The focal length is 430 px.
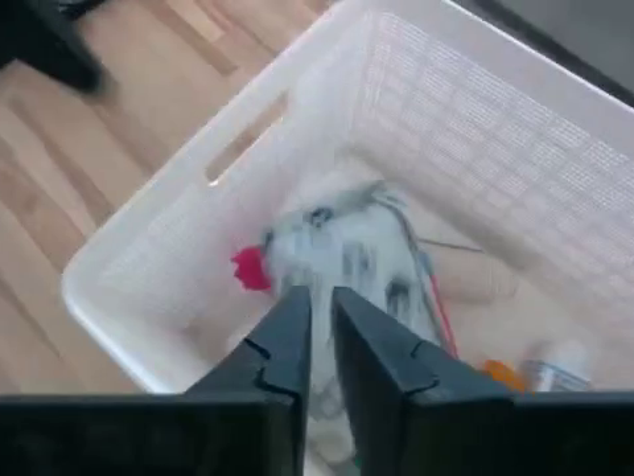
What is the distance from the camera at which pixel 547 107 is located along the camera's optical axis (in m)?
0.29

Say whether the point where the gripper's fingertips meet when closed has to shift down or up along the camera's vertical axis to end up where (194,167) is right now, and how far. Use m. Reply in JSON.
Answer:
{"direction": "up", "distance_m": 0.061}

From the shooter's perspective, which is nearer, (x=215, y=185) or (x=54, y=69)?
(x=54, y=69)

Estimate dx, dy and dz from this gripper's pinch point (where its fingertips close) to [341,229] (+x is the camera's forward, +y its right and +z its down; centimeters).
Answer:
(20.4, 1.3, -2.5)

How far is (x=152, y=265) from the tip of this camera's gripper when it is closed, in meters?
0.22

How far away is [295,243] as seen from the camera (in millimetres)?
310

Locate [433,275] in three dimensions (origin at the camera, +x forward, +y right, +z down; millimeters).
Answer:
(432, 115, 37)

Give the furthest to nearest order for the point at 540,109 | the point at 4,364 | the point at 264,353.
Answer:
1. the point at 4,364
2. the point at 540,109
3. the point at 264,353

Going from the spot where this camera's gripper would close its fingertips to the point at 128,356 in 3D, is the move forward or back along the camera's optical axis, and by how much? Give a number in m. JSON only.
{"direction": "forward", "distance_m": 0.117}

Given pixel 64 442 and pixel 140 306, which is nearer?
pixel 64 442

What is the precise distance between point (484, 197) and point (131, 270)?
0.995 feet

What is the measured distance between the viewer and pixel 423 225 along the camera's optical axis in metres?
0.46

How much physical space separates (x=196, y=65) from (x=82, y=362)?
0.36 metres

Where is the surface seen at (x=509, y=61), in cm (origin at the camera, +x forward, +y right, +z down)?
(28.6, 12.5, -11.5)

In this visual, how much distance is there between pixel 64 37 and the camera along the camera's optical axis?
0.14 meters

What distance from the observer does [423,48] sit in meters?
0.32

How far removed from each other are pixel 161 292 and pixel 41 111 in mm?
316

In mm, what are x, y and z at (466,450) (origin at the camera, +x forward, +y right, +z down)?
(45, 15, 22)

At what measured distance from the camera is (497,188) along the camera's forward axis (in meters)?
0.38

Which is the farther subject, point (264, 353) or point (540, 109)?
point (540, 109)

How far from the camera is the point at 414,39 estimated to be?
31.5 centimetres

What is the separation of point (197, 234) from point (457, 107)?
0.734 ft

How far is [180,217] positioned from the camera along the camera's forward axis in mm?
283

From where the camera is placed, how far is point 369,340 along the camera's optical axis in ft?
0.25

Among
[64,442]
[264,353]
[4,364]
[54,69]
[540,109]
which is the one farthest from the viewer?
[4,364]

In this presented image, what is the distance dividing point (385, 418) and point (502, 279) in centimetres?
40.8

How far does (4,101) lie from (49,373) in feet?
1.08
